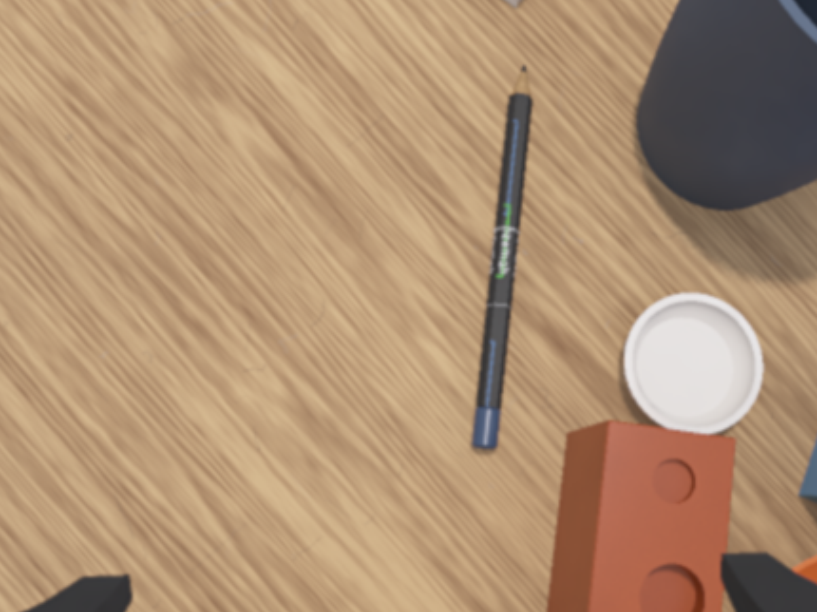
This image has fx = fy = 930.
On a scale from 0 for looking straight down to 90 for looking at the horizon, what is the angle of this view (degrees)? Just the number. 12
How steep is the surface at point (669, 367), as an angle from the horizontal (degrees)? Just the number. 0
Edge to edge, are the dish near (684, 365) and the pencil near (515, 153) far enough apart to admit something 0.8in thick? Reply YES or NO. YES.
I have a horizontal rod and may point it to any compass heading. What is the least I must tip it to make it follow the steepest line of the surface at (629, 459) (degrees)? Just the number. 0
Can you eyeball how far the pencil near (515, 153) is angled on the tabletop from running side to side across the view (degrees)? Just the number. 83
